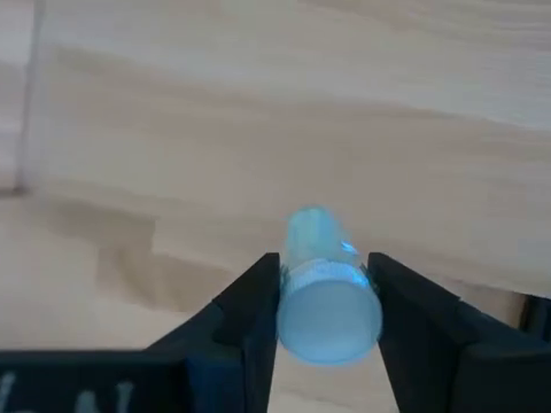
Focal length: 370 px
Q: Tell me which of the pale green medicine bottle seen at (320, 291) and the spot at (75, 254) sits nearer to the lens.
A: The pale green medicine bottle seen at (320, 291) is the nearer one.
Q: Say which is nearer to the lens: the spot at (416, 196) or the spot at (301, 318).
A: Looks like the spot at (301, 318).
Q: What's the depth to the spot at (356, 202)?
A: It's 25.3 centimetres away.
